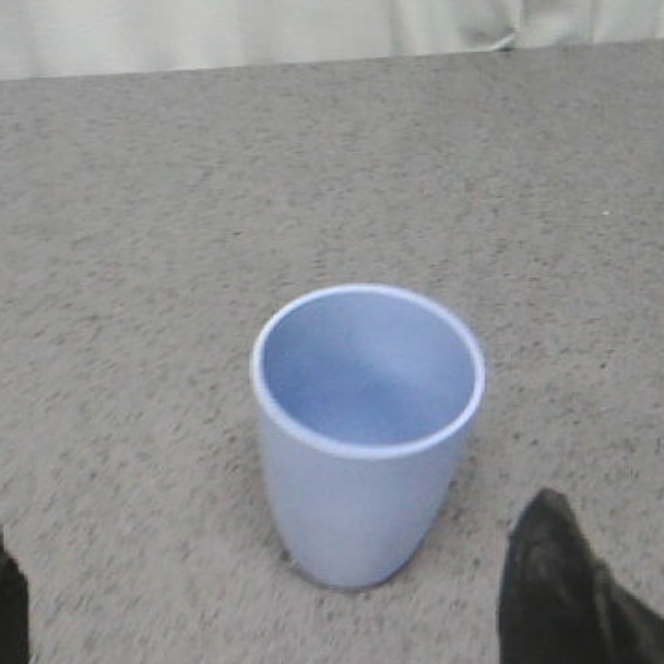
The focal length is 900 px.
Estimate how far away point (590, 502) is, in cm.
39.7
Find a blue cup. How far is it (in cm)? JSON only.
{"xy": [368, 376], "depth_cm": 35.9}
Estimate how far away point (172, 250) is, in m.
0.514
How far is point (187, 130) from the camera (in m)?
0.597
